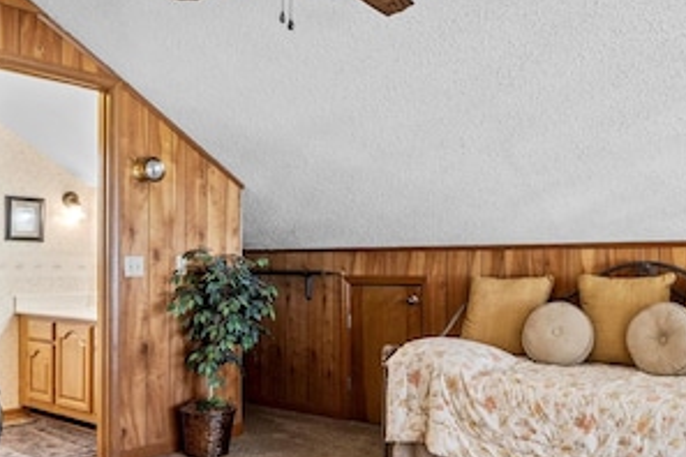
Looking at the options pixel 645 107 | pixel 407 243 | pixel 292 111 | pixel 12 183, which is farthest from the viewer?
pixel 12 183

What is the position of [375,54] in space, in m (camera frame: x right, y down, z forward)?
(0.16, -0.78, 3.09)

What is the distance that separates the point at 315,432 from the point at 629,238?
2.37 metres

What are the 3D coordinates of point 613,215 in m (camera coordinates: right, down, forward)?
(1.40, -0.06, 3.34)

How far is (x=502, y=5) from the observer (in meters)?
2.63

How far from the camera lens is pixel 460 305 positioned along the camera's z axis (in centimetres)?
409

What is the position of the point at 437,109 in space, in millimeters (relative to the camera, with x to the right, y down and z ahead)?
(469, -570, 3251)

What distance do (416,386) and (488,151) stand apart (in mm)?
1229

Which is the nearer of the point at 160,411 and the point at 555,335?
the point at 555,335

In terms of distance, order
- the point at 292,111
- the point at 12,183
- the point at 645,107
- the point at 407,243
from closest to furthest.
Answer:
1. the point at 645,107
2. the point at 292,111
3. the point at 407,243
4. the point at 12,183

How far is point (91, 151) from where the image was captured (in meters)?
5.14

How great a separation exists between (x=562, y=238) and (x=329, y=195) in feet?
4.84

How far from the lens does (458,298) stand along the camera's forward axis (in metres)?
4.11

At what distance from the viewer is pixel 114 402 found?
377 centimetres

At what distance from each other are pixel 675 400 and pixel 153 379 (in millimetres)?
2868

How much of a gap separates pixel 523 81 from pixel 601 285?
1.16 m

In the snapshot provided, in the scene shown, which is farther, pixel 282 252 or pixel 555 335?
pixel 282 252

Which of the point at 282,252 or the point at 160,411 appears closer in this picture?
the point at 160,411

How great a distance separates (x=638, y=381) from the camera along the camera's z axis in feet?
8.79

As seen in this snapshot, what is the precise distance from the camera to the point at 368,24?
2.95 metres

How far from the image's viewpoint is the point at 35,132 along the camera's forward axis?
513 cm

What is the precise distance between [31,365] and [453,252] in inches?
124

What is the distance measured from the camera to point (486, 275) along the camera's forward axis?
396 cm
